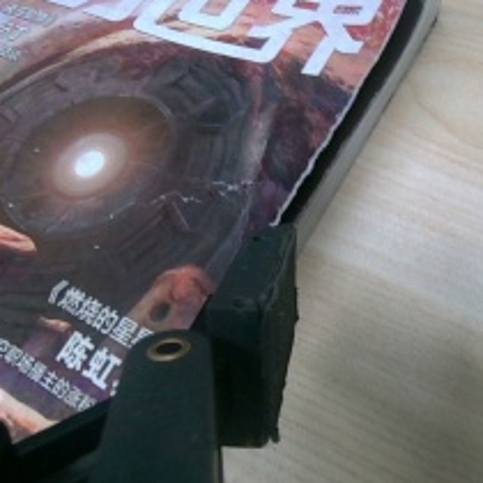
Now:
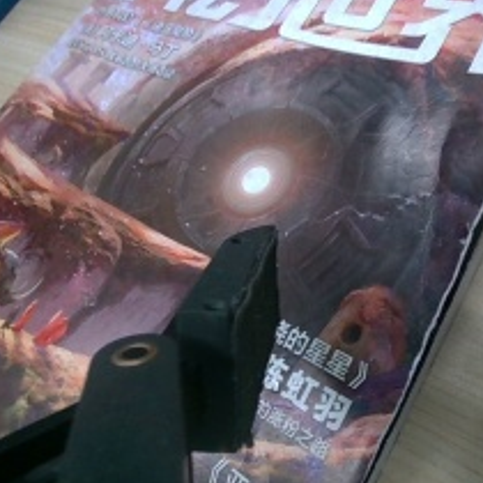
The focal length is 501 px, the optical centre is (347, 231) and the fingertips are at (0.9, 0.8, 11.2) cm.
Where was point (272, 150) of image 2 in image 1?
[110, 136]
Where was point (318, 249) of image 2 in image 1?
[140, 231]
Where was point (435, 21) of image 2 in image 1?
[280, 26]
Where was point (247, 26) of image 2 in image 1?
[102, 16]
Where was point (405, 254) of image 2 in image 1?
[220, 236]
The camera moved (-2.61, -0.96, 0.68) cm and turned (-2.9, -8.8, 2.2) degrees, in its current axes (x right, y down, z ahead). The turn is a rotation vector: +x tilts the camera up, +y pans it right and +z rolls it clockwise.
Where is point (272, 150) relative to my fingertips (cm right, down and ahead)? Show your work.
Same point in image 1: (110, 136)
Lens distortion: small
Without the rotation = (110, 136) rotated by (2.9, 8.8, -2.2) degrees = (193, 123)
Parallax in x = 193 - 272 = -79 px
Pixels from centre = 193 - 347 = -154 px
Depth = (focal length × move right - pixels from centre × move ahead) / parallax = (501 × (-2.61) - (-154) × 0.68) / (-79) = (-1307.61 - (-104.72)) / (-79) = -1202.89 / (-79) = 15.2 cm
Right of the camera = (x - centre x) × depth / focal length = (272 - 347) × 15.2 / 501 = -2.3 cm
Down from the camera = (y - centre y) × depth / focal length = (150 - 231) × 15.2 / 501 = -2.5 cm
From the fingertips = (right, down, depth) - fingertips = (-2.3, -2.5, 15.2) - (0.9, 0.8, 11.2) = (-3.2, -3.3, 4.0) cm
Between the fingers? no
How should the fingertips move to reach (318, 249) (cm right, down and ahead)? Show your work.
Same point in image 1: (140, 231)
Lens distortion: small
Without the rotation = (140, 231) rotated by (2.9, 8.8, -2.2) degrees = (225, 212)
Parallax in x = 225 - 318 = -93 px
Pixels from centre = 225 - 347 = -122 px
Depth = (focal length × move right - pixels from centre × move ahead) / parallax = (501 × (-2.61) - (-122) × 0.68) / (-93) = (-1307.61 - (-82.96)) / (-93) = -1224.65 / (-93) = 13.2 cm
Right of the camera = (x - centre x) × depth / focal length = (318 - 347) × 13.2 / 501 = -0.8 cm
Down from the camera = (y - centre y) × depth / focal length = (249 - 231) × 13.2 / 501 = 0.5 cm
From the fingertips = (right, down, depth) - fingertips = (-0.8, 0.5, 13.2) - (0.9, 0.8, 11.2) = (-1.7, -0.3, 2.0) cm
Between the fingers? no
